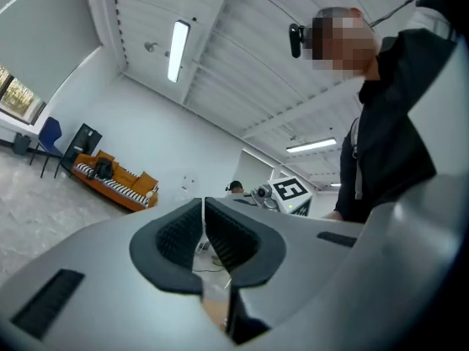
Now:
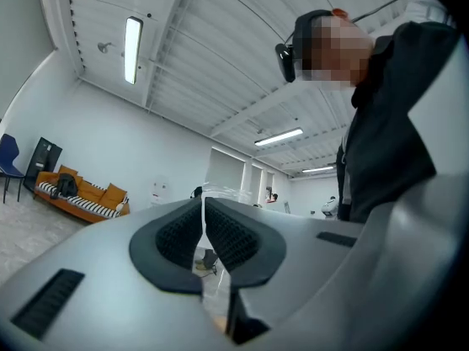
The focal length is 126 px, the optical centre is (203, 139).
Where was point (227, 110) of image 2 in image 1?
[262, 114]
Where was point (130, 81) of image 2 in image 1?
[173, 79]
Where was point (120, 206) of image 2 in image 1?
[150, 194]
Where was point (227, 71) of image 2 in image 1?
[266, 75]
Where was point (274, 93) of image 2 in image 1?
[311, 101]
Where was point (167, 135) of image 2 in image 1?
[200, 133]
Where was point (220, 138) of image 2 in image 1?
[251, 141]
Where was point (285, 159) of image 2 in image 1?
[314, 170]
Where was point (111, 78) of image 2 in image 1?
[153, 75]
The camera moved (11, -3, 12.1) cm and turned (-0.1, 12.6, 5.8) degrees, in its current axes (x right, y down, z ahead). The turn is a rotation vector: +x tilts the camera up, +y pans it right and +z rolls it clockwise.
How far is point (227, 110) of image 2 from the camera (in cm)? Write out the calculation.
Same point in image 1: (262, 114)
Lens distortion: small
Without the rotation = (262, 114) rotated by (0.1, -12.6, -5.8) degrees = (228, 111)
Shift in x = 228 − 227 = 1 px, too small to triangulate
Depth ≈ 281.7 cm
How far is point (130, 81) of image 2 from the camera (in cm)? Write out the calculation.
Same point in image 1: (173, 79)
Lens distortion: too large to triangulate
Depth ≈ 198.6 cm
